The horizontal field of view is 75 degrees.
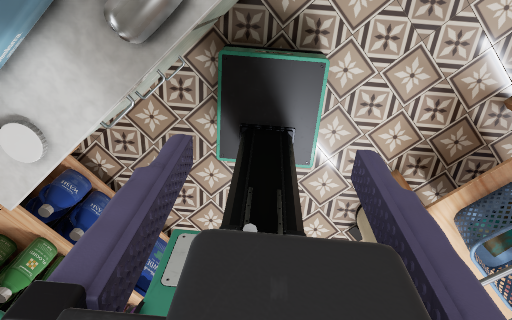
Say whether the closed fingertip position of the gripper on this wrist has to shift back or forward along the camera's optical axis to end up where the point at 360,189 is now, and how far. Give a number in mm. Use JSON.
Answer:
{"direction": "back", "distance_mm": 18}

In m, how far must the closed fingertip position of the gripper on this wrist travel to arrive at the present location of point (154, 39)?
0.462

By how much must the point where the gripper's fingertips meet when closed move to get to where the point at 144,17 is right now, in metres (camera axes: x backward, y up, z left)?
(-0.360, 0.225, 0.186)

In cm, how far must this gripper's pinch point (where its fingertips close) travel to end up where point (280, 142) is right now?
100.1

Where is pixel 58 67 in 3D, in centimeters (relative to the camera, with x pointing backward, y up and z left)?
(-57.5, 16.0, 34.2)

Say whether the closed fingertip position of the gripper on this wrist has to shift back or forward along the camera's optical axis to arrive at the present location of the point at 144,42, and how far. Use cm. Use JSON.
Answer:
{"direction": "forward", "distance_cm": 38.2}

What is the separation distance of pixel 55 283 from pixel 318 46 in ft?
4.671

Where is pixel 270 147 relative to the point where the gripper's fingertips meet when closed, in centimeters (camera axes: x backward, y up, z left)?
(-95.5, 4.1, -4.0)

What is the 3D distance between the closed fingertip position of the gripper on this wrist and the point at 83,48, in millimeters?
526

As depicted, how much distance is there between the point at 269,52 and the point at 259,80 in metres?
0.104

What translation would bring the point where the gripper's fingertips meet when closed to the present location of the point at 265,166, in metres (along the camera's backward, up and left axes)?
(-0.828, -0.021, -0.020)

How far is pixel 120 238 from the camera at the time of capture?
0.309 feet

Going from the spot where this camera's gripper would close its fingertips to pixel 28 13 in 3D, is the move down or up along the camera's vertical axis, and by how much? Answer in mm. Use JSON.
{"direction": "up", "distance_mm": 217}

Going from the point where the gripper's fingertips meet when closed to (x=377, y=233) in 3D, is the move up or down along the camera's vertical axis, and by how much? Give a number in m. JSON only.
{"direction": "down", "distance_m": 0.029}

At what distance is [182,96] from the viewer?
4.906 ft

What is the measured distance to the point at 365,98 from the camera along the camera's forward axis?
1.461 metres

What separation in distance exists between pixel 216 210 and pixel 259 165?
0.835 meters

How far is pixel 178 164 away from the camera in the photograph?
139mm

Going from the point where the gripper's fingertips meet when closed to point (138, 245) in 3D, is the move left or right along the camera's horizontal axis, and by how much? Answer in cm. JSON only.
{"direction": "left", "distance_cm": 4.3}

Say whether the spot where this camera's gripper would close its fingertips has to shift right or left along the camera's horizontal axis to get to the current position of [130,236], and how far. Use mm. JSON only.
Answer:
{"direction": "left", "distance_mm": 45}
